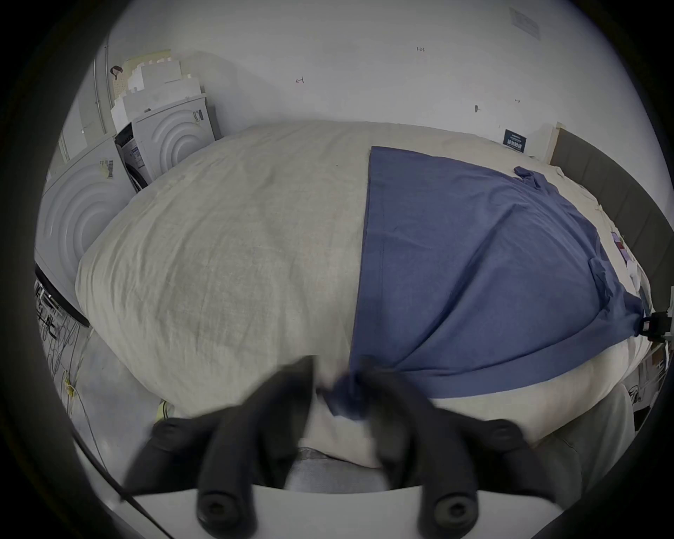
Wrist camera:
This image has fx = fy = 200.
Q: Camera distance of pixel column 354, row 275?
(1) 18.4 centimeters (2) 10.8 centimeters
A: 1
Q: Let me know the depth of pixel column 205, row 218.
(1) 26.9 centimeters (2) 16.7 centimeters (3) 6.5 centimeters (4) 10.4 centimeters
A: 1
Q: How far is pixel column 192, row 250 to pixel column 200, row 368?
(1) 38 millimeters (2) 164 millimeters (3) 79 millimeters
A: 2
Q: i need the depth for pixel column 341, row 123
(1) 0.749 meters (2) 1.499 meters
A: 1
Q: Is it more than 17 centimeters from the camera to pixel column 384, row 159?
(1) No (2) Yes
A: 2
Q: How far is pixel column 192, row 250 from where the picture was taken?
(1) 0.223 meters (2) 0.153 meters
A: 1
